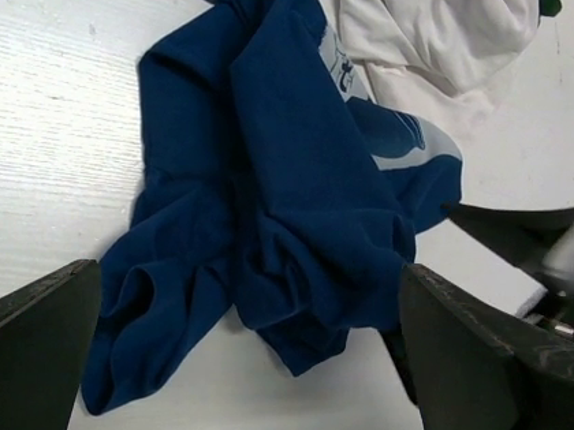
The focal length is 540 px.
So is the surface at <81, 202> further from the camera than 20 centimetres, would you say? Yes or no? yes
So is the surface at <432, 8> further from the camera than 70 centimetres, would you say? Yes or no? no
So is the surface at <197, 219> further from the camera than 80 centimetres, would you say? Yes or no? no
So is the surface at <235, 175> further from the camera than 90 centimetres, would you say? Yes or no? no
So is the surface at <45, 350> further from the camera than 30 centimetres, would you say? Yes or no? no
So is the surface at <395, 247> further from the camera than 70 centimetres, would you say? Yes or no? no
